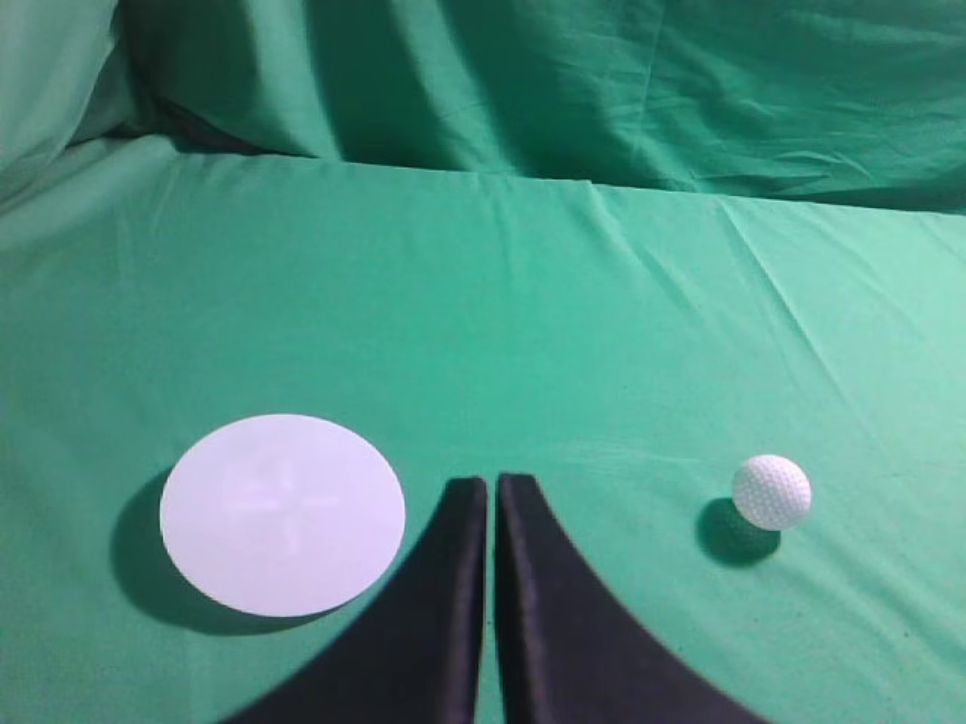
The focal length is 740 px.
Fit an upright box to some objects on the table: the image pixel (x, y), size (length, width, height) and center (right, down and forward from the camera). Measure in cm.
- white ball: [772, 492], [3.8, 2.4, 4.0], [15.1, 7.6, 40.3] cm

